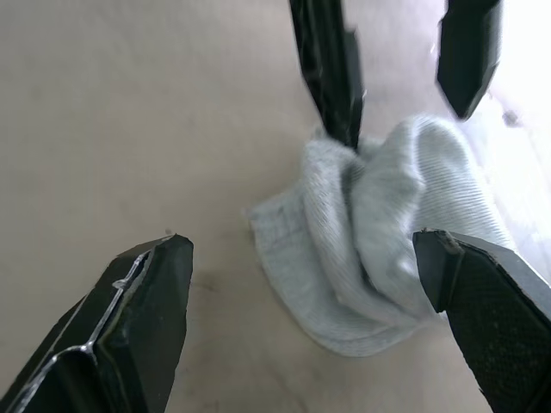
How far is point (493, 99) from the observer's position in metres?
0.206

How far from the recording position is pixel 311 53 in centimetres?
11.6

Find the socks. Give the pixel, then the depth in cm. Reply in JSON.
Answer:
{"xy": [379, 249], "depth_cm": 10.9}

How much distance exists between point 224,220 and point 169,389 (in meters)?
0.064

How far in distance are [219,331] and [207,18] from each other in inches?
5.54

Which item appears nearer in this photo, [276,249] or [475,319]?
[475,319]

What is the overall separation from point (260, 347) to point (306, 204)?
0.052 metres

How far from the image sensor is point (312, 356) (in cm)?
12.1

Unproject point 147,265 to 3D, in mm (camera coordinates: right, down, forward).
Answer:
(-28, 13, 73)

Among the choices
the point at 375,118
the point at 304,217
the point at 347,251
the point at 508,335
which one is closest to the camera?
the point at 508,335

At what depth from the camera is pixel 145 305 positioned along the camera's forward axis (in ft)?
0.211

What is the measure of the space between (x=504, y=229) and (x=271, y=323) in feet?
0.296

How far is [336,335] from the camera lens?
125 mm

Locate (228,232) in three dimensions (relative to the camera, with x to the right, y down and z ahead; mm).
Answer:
(-19, 10, 127)

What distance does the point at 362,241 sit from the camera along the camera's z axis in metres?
0.113

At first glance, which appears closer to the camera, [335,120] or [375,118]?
[335,120]

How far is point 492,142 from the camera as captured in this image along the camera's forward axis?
0.634 ft

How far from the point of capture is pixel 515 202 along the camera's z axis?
0.184 metres
